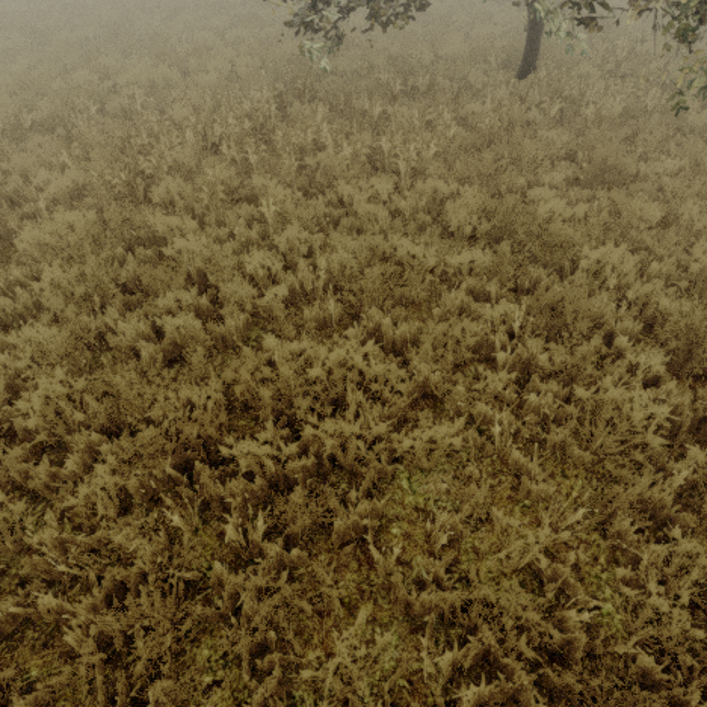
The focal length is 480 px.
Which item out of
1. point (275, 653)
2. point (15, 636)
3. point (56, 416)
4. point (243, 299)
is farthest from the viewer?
point (243, 299)

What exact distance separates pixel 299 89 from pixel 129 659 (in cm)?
932

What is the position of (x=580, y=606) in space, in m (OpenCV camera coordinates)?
(1.39, 1.54, 3.05)

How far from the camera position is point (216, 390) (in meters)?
4.18

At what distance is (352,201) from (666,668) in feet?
19.1

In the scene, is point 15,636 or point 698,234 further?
point 698,234

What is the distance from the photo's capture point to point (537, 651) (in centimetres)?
315

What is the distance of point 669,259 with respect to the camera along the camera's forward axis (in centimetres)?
561

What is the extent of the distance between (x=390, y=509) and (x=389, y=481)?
247 mm

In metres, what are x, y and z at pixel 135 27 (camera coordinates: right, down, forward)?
(-7.26, -10.84, 15.50)

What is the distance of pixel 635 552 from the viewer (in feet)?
10.8

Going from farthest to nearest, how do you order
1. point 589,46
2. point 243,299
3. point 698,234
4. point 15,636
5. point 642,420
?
1. point 589,46
2. point 698,234
3. point 243,299
4. point 642,420
5. point 15,636

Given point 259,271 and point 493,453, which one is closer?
point 493,453

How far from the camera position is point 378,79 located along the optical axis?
1028cm

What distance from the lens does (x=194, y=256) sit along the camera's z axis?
18.2 feet

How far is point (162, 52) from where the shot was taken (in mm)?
11568

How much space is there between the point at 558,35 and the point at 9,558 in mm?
9048

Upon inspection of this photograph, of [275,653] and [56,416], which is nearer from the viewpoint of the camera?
[275,653]

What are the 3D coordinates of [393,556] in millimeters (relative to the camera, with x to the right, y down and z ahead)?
(270, 1371, 3356)

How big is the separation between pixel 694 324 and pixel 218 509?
454cm

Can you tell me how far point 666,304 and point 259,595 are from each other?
4384mm

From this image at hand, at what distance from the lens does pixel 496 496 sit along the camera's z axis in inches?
153

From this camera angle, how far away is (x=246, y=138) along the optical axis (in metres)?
7.36
